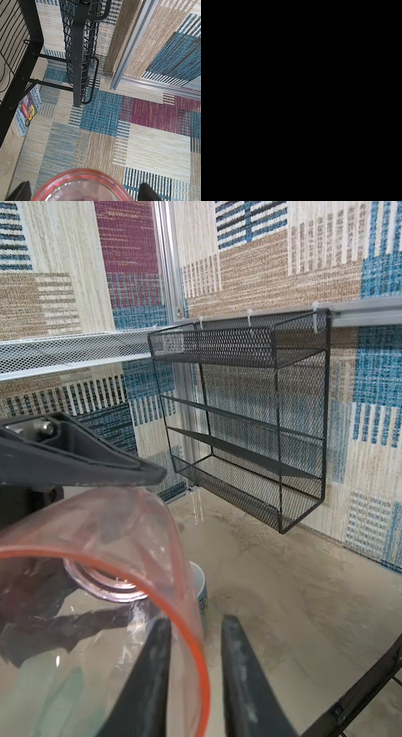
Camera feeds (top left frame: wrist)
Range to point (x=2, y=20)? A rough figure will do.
38cm
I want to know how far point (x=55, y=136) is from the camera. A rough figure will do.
76cm
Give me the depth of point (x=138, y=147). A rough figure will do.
78cm
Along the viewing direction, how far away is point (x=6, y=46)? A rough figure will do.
41cm
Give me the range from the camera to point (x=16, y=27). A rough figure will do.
45cm
